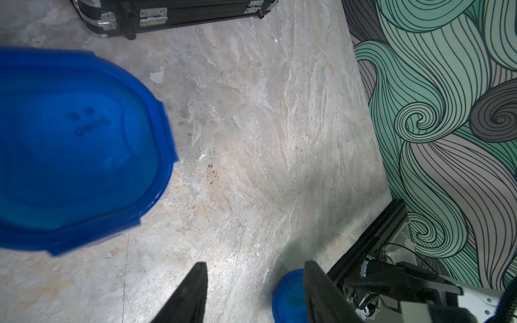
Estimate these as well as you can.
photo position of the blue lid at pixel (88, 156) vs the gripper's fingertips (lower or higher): Higher.
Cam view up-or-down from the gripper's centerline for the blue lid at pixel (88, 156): Up.
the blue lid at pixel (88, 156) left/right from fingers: Left: 3.1 inches.
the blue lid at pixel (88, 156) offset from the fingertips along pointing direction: 0.6 inches.
